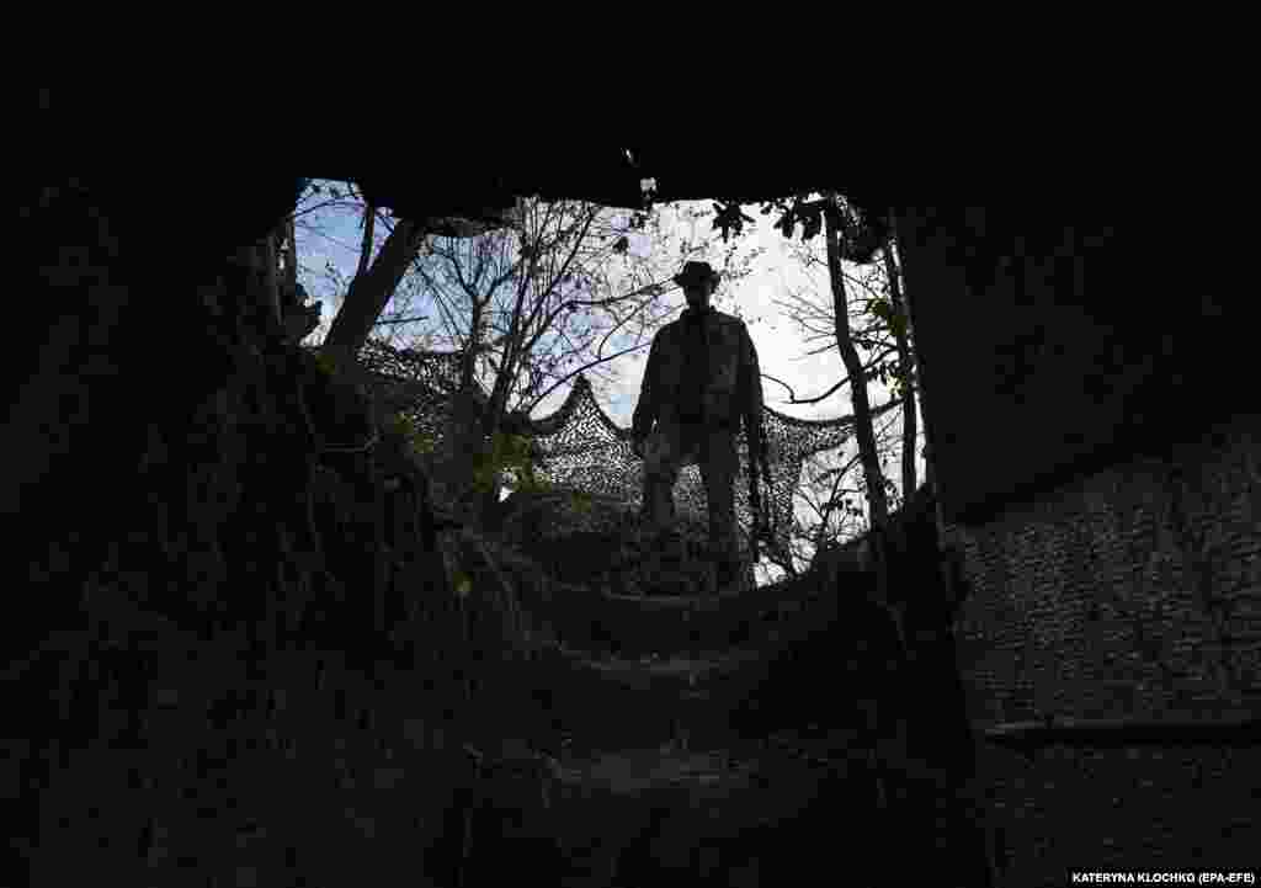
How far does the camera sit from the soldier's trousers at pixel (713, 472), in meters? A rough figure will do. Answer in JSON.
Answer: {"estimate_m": 4.9}
